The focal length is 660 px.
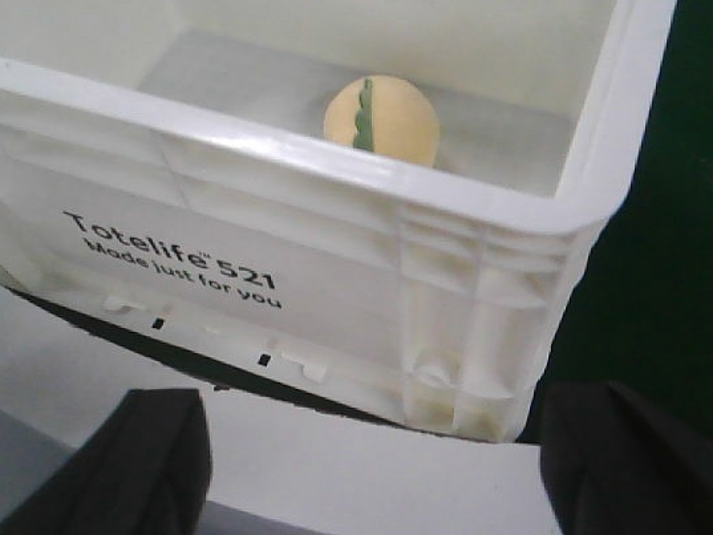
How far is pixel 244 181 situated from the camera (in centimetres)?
23.5

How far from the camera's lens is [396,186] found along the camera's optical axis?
0.202m

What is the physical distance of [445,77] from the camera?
1.678 ft

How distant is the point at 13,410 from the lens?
0.331 m

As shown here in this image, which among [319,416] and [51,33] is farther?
[51,33]

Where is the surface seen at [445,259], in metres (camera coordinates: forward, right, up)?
(0.231, 0.032, 0.003)

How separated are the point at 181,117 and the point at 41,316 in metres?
0.190

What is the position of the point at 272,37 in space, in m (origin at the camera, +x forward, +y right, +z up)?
(0.543, -0.069, 0.190)

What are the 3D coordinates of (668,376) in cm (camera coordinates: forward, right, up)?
(35.9, 17.1, -6.0)

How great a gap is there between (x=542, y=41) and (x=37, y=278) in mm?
358

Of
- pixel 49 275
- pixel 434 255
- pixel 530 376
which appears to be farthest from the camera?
pixel 49 275

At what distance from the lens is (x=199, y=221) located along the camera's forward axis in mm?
275

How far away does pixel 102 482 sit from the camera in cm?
8.6

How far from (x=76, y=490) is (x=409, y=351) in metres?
0.224

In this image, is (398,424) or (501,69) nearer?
(398,424)

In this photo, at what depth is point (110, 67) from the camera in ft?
1.628

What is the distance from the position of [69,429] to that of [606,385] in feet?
0.940

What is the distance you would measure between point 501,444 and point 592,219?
6.75 inches

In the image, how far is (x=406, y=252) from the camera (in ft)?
0.780

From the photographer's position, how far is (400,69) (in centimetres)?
51.7

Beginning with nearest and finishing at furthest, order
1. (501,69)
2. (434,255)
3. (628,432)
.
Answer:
(628,432) < (434,255) < (501,69)

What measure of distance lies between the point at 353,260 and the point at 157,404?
16.3 cm

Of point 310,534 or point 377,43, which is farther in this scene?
point 377,43
